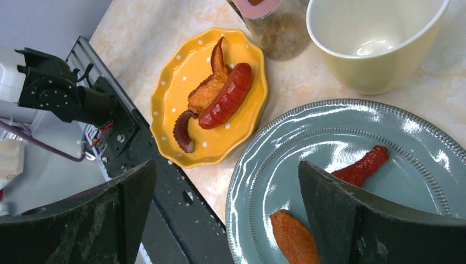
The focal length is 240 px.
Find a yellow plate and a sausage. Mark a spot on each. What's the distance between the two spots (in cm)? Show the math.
Yellow plate: at (187, 69), depth ~ 36.4 cm
Sausage: at (228, 100), depth ~ 28.2 cm
Difference in the image plane ~ 8.9 cm
Depth difference = 36.4 - 28.2 = 8.2 cm
Distance = sqrt(difference in the image plane**2 + depth difference**2) = sqrt(8.9**2 + 8.2**2) = 12.1 cm
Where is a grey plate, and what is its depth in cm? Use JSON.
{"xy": [326, 133], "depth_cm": 23.5}
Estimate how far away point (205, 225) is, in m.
0.30
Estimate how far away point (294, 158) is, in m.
0.25
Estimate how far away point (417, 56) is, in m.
0.16
